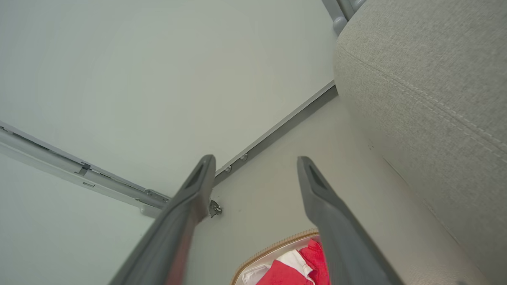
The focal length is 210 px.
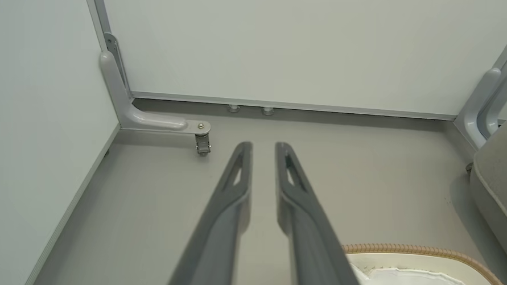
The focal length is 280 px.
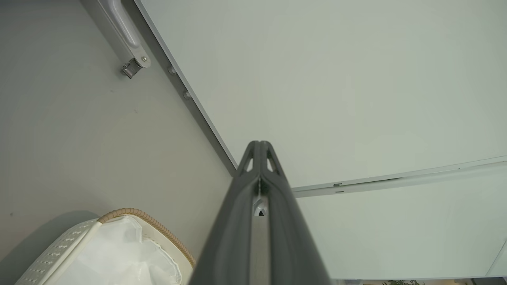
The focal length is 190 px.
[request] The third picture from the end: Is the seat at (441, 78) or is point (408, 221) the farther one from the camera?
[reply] Point (408, 221).
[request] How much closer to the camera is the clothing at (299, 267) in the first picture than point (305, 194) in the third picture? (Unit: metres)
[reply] 0.519 metres.
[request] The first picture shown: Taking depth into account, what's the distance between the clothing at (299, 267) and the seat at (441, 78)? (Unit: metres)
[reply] 0.341 metres.
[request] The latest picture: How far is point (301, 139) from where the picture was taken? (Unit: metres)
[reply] 0.706 metres.
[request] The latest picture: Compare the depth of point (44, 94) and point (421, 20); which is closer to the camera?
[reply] Point (44, 94).
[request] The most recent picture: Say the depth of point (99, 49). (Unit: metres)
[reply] 0.467 metres.
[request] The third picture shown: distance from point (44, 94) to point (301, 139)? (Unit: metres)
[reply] 0.687 metres.
